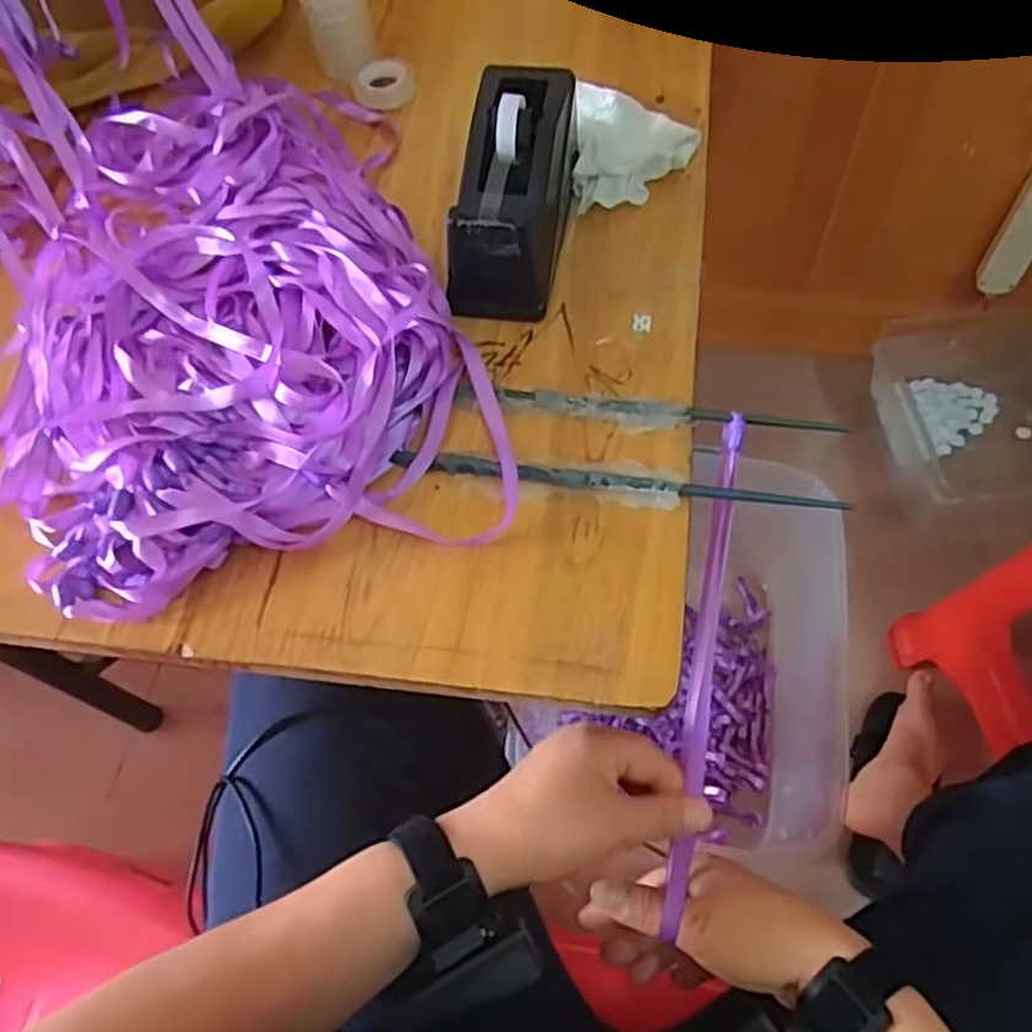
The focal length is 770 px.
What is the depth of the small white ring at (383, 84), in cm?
56.9
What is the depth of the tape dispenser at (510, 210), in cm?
46.0
